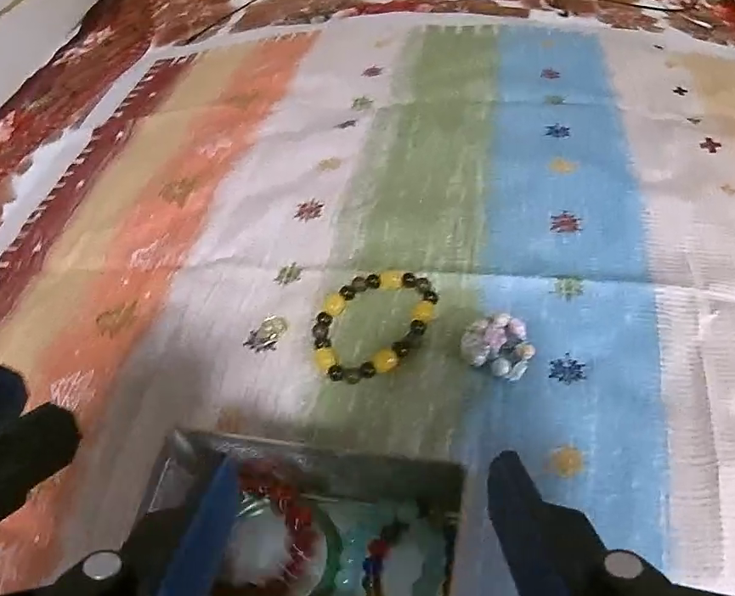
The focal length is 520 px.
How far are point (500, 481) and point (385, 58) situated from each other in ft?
1.775

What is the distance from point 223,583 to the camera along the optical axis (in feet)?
0.772

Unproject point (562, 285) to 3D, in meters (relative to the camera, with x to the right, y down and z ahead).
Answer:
(0.124, -0.009, 0.319)

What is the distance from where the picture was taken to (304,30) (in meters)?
0.634

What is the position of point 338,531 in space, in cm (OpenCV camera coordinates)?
(-1.5, 11.8, 24.7)

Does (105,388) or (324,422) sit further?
(105,388)

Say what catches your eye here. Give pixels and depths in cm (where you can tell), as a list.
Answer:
- box [315, 458]: 22.1 cm
- yellow bead bracelet [376, 324]

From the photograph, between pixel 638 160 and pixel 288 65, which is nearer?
pixel 638 160

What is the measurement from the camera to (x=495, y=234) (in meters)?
0.357

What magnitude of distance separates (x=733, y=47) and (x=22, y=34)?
1232 millimetres

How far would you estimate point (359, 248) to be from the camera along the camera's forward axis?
369mm

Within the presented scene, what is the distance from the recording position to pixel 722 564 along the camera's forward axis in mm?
191

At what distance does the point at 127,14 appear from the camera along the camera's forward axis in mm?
837

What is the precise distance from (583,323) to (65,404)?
35.1cm

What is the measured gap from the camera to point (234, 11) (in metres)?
0.743

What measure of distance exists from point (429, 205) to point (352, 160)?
0.092 meters

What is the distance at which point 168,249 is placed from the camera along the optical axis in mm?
406

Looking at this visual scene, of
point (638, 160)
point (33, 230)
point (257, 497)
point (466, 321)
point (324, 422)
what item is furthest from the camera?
point (33, 230)
